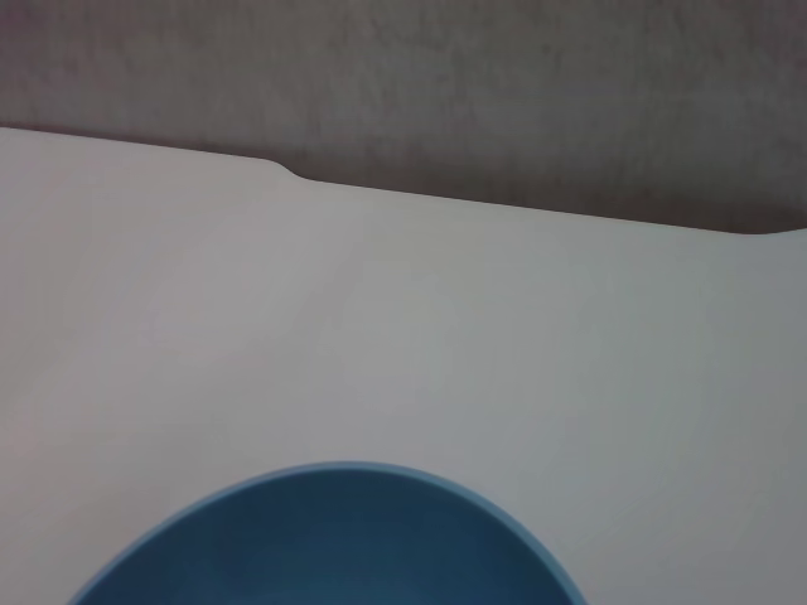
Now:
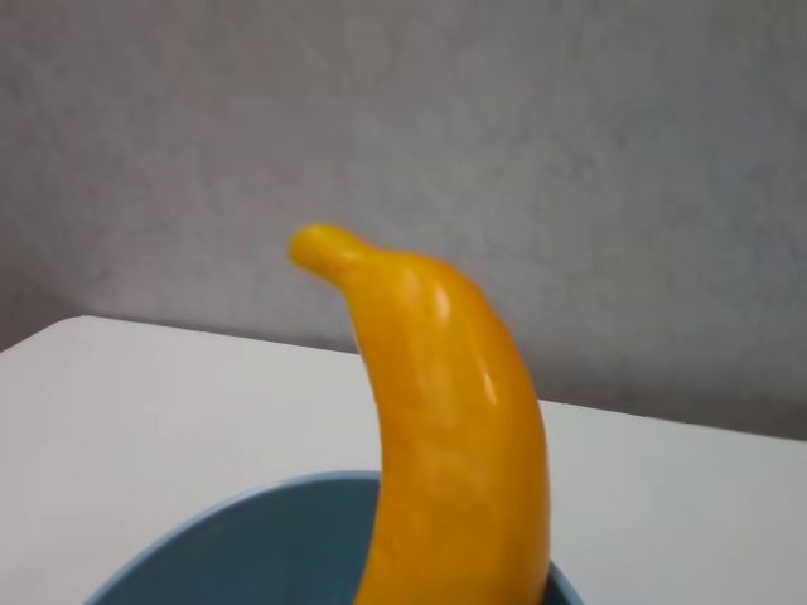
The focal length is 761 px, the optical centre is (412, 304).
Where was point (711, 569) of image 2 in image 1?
[575, 333]
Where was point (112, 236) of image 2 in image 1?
out of view
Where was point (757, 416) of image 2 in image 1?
[638, 209]
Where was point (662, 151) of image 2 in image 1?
out of view
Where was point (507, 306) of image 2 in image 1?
[398, 99]
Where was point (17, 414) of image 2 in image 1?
out of view
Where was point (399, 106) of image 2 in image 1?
out of view
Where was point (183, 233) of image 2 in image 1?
[48, 20]
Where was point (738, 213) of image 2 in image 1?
out of view
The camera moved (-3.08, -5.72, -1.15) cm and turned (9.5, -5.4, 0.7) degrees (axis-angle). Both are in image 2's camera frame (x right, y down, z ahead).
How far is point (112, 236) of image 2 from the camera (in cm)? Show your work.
In image 1: out of view, so can't triangulate
Estimated depth ≈ 75.8 cm
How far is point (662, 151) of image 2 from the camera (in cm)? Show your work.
In image 1: out of view, so can't triangulate
Estimated depth ≈ 46.8 cm
